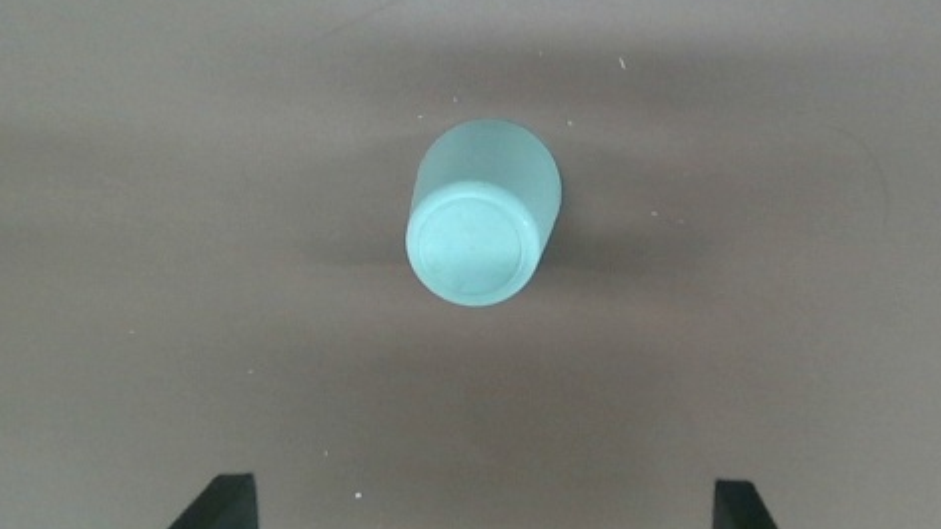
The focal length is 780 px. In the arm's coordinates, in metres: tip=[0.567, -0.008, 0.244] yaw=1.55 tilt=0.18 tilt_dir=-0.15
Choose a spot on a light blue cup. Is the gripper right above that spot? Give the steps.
Light blue cup: pixel (488, 184)
Where the gripper would land: (523, 242)
Offset right in the image ≈ -0.014 m
Offset up in the image ≈ 0.024 m
Image right, in the arm's axes = (cos(yaw), sin(yaw)) = (cos(1.55), sin(1.55)) = (0.021, 1.000)
Image up, in the arm's axes = (-sin(yaw), cos(yaw)) = (-1.000, 0.021)
Move = offset right · image right + offset up · image up = -0.014 · (0.021, 1.000) + 0.024 · (-1.000, 0.021) = (-0.024, -0.013) m
New position = tip + move = (0.567, -0.008) + (-0.024, -0.013) = (0.543, -0.021) m
Distance to move = √((-0.024)² + (-0.013)²) = 0.027 m
Lined up (within 0.02 m)? 0.027 ≥ 0.02, so no
